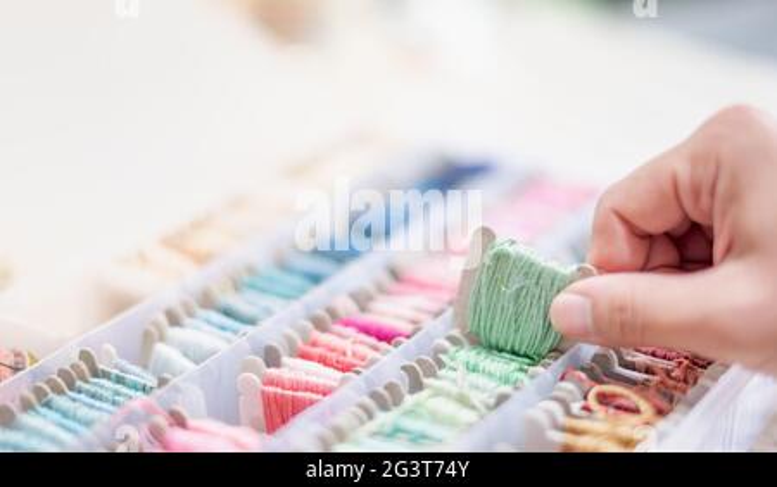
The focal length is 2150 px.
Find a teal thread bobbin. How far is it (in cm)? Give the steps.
Location: (517, 301)
Opposite edges: (515, 353), (517, 244)
Size in the image = √((517 − 515)² + (353 − 244)²) = 109 px
Actual size ≈ 3.2 cm
Distance from the camera = focal length × actual size / size in the image = 2150 × 3.2 / 109 = 63.1 cm
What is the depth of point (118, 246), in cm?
73.6
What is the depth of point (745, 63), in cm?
91.5
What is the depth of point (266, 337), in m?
0.66
